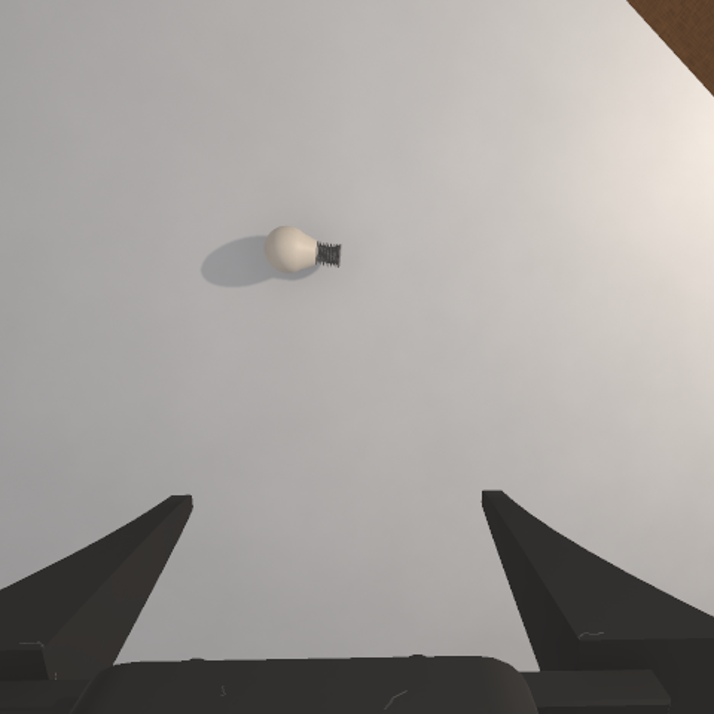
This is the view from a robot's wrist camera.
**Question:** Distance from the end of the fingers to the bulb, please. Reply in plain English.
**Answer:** Estimated at 0.149 m.

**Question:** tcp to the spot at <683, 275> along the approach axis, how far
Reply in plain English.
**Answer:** 0.180 m in the pointing direction.

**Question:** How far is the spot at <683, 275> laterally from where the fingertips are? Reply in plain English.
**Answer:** 0.223 m right to line up with the spot at <683, 275>.

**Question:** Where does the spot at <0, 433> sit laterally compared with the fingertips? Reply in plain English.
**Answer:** 0.207 m left.

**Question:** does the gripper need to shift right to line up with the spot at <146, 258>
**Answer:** nope

